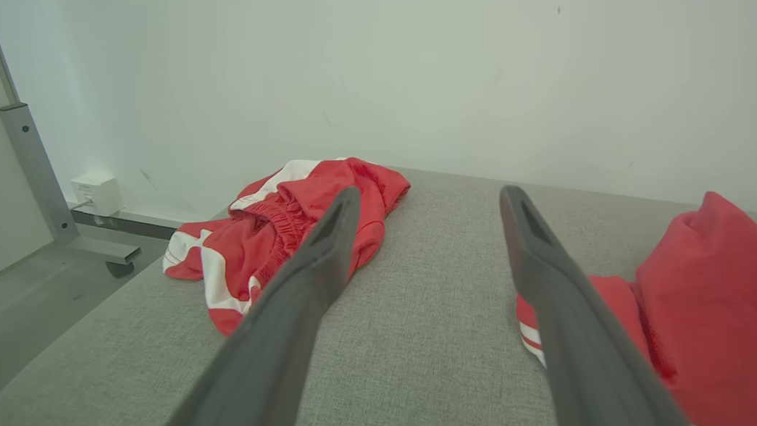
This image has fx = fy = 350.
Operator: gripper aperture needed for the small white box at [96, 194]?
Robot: About 9.9 cm.
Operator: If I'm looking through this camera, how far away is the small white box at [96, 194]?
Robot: 77.3 cm.
